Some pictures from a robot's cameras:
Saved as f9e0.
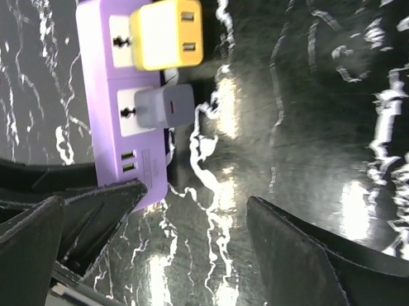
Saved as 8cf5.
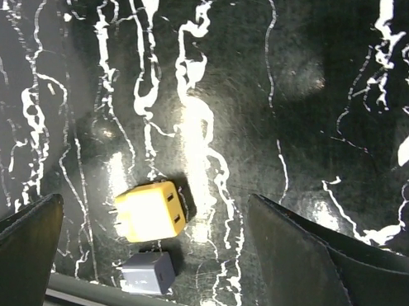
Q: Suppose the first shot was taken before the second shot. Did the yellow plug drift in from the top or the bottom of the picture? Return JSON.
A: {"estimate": "the top"}
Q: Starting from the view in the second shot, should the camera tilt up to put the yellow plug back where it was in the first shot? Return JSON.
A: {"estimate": "no"}
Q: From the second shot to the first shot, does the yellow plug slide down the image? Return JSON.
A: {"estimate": "no"}
